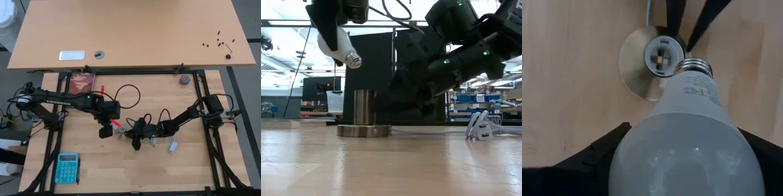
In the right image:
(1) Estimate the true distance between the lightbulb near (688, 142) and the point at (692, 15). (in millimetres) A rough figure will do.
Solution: It's about 229 mm.
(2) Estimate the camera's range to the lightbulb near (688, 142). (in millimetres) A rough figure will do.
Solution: Around 58 mm.
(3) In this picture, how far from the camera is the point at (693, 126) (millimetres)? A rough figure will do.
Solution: About 61 mm from the camera.
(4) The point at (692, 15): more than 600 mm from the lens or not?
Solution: No.
